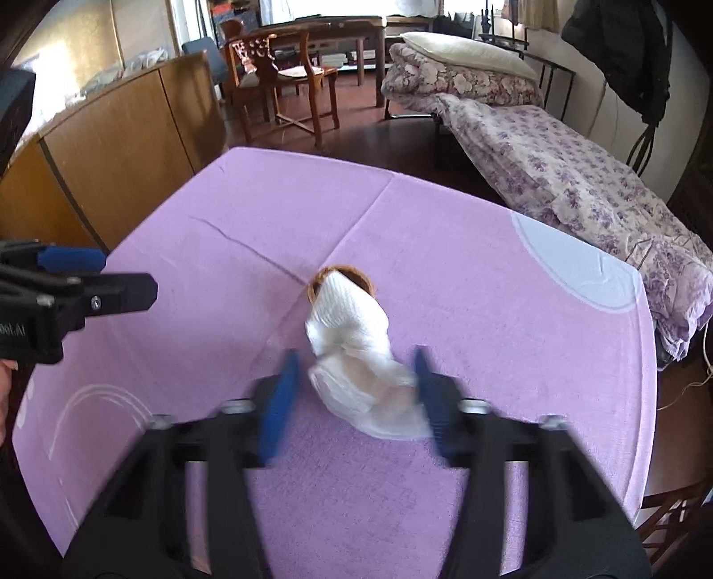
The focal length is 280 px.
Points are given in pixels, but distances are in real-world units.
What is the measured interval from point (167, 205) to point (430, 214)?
266mm

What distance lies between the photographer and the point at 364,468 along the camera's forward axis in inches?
3.97

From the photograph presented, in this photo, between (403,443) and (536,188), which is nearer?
(403,443)

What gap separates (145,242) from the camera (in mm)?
202

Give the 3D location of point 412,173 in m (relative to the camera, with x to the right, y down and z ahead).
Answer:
(0.241, -0.493, 1.127)

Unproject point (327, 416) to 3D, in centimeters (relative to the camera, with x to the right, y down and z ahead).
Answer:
(-1.4, 6.1, 11.6)

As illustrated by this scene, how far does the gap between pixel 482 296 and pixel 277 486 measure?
5.91 inches

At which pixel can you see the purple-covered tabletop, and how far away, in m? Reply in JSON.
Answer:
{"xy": [490, 312], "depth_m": 0.145}

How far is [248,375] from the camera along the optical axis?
0.421 feet

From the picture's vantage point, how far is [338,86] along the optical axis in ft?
7.333

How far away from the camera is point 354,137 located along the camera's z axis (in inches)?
54.58

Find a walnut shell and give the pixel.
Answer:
[321, 279]

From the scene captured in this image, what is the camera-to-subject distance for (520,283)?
0.156 m

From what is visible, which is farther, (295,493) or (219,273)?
(219,273)

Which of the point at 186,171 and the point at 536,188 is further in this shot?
the point at 186,171

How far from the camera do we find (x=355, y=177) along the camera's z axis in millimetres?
231

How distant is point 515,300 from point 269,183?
0.225 meters

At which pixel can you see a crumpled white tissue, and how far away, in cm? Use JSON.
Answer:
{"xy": [357, 352], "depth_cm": 11.3}

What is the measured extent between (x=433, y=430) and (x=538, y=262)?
0.153 metres

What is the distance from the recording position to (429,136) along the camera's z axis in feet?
4.499
